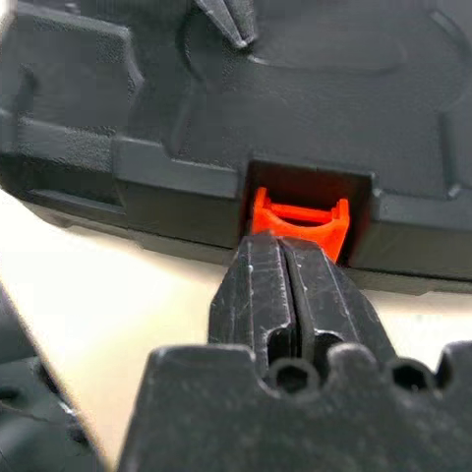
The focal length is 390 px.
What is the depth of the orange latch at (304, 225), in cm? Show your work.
Actual span ≈ 2.4 cm
Endpoints: (252, 218), (347, 231)
Apparent span = sqrt((347 - 252)^2 + (231 - 218)^2) = 96 px
Depth = focal length * actual span / apparent span = 390 * 2.4 / 96 = 9.8 cm
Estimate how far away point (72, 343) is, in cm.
13.8
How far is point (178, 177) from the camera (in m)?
0.10
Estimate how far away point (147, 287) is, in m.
0.15
